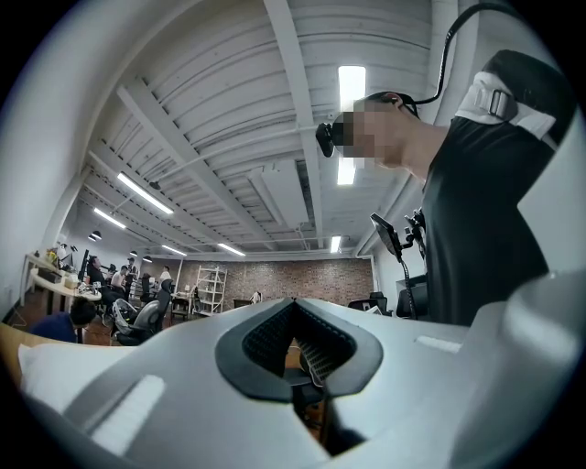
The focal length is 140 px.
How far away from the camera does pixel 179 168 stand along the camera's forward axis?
58.22 inches

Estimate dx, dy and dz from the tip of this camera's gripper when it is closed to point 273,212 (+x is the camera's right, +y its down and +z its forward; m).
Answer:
(-0.366, -0.429, 2.565)

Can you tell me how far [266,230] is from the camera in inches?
165.44

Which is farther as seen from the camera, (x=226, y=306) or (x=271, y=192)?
(x=226, y=306)

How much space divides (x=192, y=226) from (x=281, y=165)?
10.805ft

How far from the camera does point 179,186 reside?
2360 mm

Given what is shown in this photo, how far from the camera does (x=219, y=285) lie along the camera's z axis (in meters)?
4.954

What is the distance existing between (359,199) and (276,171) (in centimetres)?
185.4

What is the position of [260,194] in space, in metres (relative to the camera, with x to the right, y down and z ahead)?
(-0.507, -0.613, 2.185)

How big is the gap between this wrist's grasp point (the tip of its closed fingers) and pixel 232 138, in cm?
214.8

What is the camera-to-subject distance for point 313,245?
4640mm

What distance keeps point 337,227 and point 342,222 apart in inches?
12.62

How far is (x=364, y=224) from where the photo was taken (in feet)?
11.741

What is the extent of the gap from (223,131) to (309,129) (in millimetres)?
1132

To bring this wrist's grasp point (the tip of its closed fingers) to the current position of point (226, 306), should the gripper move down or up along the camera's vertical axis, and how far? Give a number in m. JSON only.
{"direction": "down", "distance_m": 2.831}

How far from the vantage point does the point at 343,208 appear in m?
2.970

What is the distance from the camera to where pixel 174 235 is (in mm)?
4169

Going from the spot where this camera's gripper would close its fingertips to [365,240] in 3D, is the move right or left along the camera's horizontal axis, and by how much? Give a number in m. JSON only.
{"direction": "right", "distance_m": 1.854}

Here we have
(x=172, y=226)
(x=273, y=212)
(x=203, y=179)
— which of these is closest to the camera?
(x=203, y=179)

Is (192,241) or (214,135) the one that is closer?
(214,135)

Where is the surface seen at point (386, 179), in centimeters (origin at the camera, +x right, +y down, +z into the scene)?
(170.2, -94.8, 209.0)

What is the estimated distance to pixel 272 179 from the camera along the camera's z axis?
6.144 feet

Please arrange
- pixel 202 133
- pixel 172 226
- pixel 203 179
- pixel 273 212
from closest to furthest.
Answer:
pixel 202 133
pixel 203 179
pixel 273 212
pixel 172 226

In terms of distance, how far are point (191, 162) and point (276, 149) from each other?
1144 mm

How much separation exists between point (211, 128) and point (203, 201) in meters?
1.905

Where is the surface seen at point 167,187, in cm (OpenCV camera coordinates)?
(-272.9, -98.4, 233.8)

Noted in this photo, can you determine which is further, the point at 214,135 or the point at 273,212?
the point at 273,212
